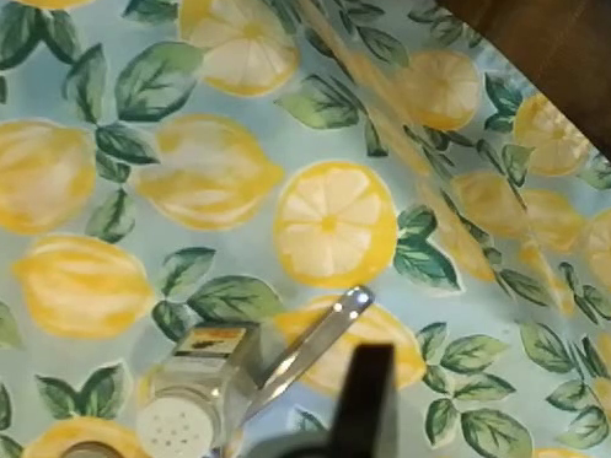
Q: Which of the spot at pixel (x=166, y=319) and the bottle at (x=204, y=380) is the camera farther from?
A: The spot at pixel (x=166, y=319) is further.
Q: Estimate the camera's range to the spot at pixel (x=439, y=108).
A: Maybe 30.1 inches.
Q: How far would I have to move to get from the bottle at (x=204, y=380) to the spot at pixel (x=469, y=446) in a straight line?
A: Roughly 7.1 inches in a straight line.
Q: camera to the spot at pixel (x=469, y=446) distance pls
A: 22.1 inches from the camera.
Q: How far back from the lens is the spot at pixel (x=392, y=111)?
A: 24.8 inches from the camera.
